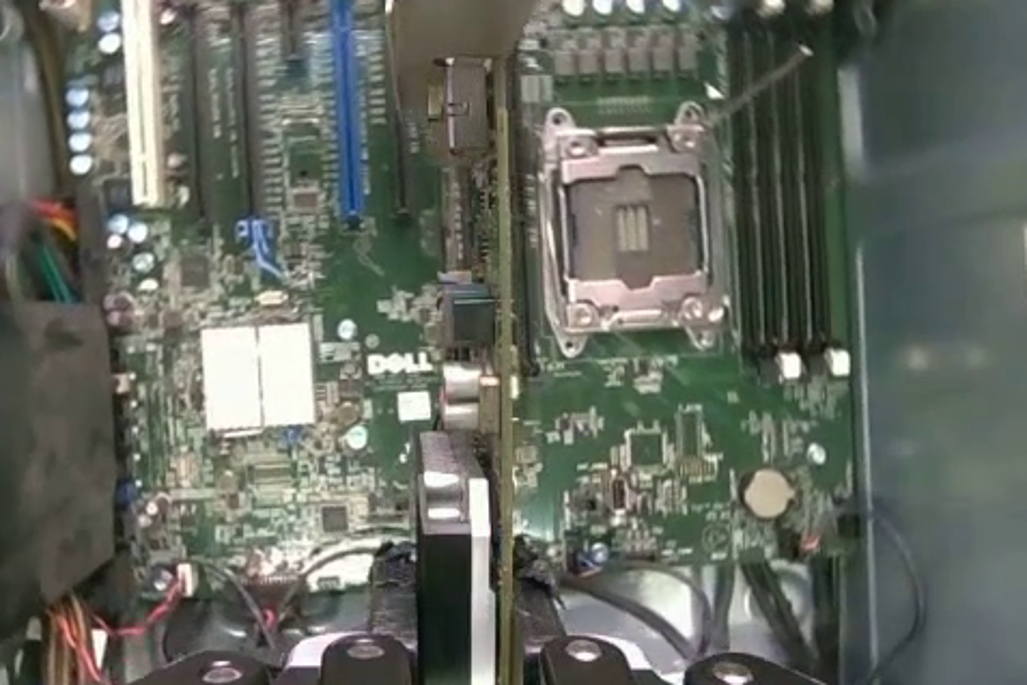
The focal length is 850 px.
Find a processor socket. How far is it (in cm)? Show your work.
Position in the image: (631, 242)
Edge pixels: (627, 128), (637, 328)
Size in pixels = √((637 − 627)² + (328 − 128)²) = 200 px
Real size ≈ 8.3 cm
Depth = focal length × real size / size in pixels = 850 × 8.3 / 200 = 35.3 cm
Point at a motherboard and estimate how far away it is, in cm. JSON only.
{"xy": [293, 246], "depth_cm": 35.1}
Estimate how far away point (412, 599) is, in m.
0.13
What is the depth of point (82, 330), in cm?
30.5
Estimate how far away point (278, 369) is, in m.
0.34
